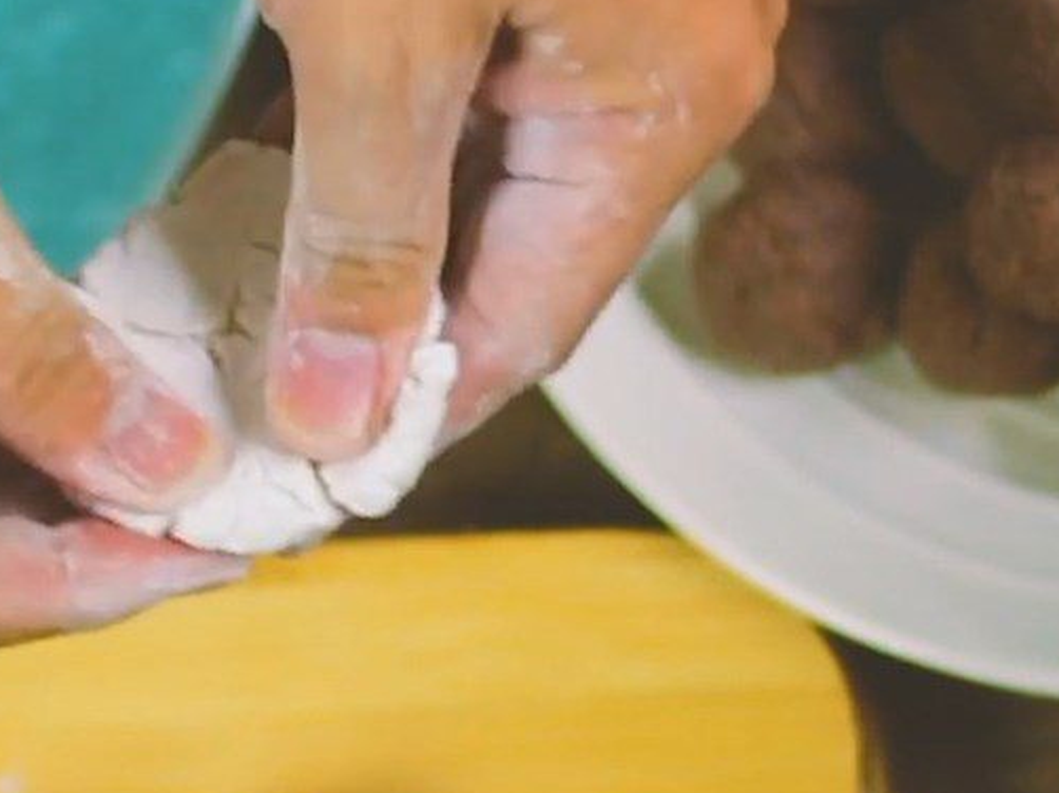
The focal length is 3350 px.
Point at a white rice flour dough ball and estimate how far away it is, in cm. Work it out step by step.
Position in the image: (222, 361)
Edges: (171, 205), (332, 530)
Apparent span = √((332 - 171)² + (530 - 205)²) = 363 px
True span ≈ 4.9 cm
Depth = focal length · true span / apparent span = 3350 · 4.9 / 363 = 45.2 cm
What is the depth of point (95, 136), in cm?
60.6
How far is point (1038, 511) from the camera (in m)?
0.527
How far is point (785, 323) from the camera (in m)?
0.519
